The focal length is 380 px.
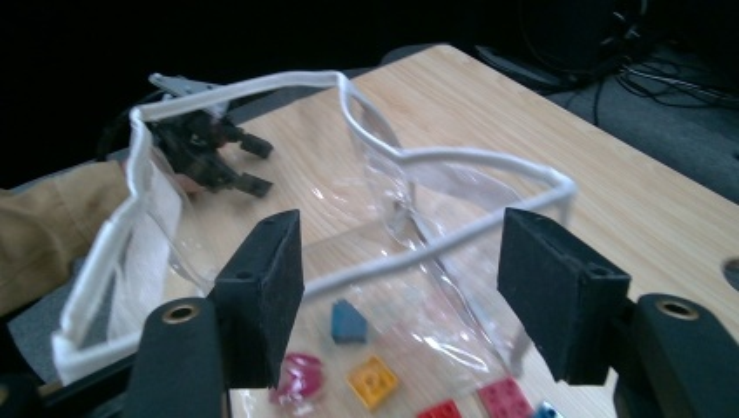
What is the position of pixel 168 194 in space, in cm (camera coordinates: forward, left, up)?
(26.7, 14.2, 1.0)

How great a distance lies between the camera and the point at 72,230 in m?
0.39

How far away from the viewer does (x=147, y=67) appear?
3.954 ft

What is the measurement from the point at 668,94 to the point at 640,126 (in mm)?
284

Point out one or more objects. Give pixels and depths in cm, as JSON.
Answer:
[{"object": "blue brick", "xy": [349, 321], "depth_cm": 32.1}]

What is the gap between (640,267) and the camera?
374mm

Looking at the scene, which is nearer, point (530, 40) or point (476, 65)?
point (476, 65)

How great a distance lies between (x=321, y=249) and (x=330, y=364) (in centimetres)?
12.4

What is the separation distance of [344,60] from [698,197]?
4.426 feet

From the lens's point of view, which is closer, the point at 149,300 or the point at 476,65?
the point at 149,300

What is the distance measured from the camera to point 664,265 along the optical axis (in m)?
0.37

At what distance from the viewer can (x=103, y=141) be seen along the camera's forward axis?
42.7 centimetres

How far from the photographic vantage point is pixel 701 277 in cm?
36.4

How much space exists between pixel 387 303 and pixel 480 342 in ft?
0.30

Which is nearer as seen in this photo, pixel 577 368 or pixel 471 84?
pixel 577 368

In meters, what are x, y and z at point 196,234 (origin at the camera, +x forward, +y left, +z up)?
(0.435, 0.199, -0.029)

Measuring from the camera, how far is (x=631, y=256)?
38.3 cm

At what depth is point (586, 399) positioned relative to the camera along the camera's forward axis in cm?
30.2
